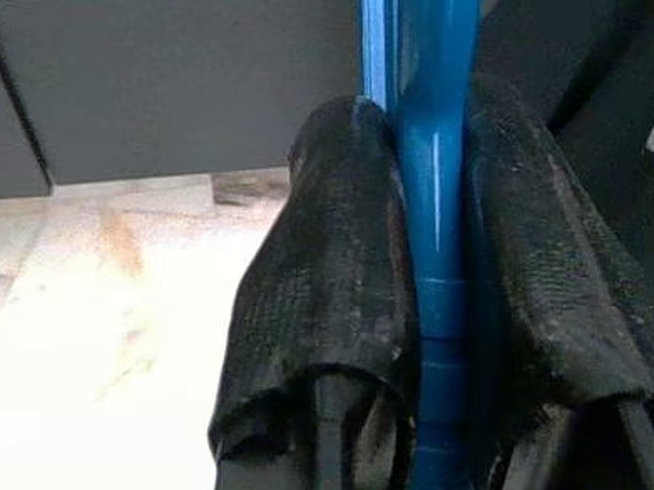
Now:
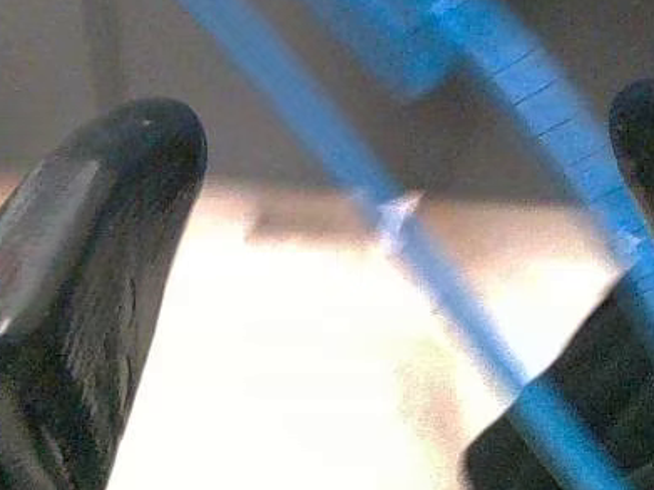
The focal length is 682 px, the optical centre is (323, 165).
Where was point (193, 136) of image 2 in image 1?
on the gripper
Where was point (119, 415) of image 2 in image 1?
on the gripper
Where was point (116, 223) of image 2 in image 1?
on the gripper
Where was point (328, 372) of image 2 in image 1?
hidden
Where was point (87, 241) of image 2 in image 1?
on the gripper
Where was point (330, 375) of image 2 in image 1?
hidden
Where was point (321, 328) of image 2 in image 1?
hidden
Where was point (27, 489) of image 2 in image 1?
on the gripper
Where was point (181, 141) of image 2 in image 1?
on the gripper
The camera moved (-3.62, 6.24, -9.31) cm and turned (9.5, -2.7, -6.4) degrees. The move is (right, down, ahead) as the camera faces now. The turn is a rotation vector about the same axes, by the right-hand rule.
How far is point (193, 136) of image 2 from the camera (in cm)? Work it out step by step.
Match in image 1: it moves with the camera, so can't triangulate
Depth ≈ 9.4 cm
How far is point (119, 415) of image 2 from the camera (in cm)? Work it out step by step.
Match in image 1: it moves with the camera, so can't triangulate
Depth ≈ 7.4 cm
